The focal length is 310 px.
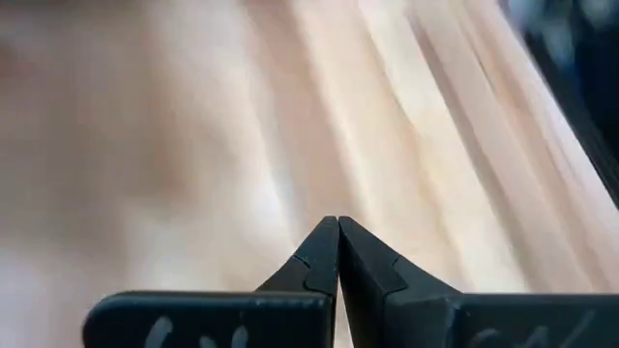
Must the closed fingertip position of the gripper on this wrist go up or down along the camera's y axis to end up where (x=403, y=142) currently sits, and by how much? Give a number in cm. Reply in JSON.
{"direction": "up", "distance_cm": 4.3}

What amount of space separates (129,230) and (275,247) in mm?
85

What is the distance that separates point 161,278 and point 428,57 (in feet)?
0.812

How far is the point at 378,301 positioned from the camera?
0.205ft

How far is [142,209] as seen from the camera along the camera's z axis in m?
0.186

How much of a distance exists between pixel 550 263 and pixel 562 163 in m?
0.078

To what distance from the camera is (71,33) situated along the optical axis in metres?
0.221

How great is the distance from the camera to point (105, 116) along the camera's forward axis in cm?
20.3

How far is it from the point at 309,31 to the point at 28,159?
0.680ft

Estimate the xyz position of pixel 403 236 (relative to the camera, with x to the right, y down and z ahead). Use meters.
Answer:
(0.058, 0.038, 0.198)

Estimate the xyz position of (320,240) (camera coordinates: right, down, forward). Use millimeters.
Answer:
(2, 17, 84)

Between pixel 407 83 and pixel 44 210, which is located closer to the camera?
pixel 44 210

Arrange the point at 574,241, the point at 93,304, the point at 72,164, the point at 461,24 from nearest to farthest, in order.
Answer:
1. the point at 93,304
2. the point at 72,164
3. the point at 574,241
4. the point at 461,24

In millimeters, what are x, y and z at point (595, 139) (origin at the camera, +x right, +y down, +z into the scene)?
(220, -29, 241)

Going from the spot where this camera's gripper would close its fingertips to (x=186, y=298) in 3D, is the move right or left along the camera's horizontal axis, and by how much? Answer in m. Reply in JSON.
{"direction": "left", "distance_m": 0.024}

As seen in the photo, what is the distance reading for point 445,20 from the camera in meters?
0.267

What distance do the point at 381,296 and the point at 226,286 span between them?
13.8 centimetres

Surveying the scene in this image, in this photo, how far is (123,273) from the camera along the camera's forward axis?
0.173 meters

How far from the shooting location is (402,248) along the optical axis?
0.642ft

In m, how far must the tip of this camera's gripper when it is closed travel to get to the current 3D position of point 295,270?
0.045

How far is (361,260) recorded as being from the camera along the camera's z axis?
7.3 centimetres

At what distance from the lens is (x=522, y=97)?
248 millimetres

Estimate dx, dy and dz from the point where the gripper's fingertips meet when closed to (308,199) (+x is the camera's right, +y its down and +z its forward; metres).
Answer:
(-0.012, -0.005, 0.090)

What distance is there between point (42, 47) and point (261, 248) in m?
0.207

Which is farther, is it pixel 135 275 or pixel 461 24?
pixel 461 24

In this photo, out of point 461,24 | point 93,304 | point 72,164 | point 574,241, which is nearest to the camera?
point 93,304

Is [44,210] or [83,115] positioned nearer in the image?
[44,210]
